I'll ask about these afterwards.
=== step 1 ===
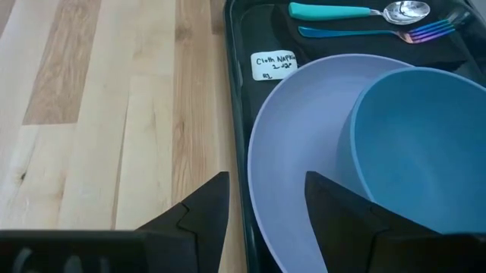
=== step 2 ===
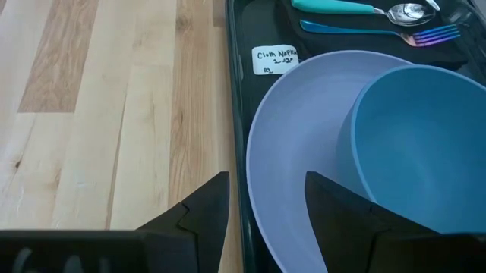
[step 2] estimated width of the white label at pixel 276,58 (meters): 0.05
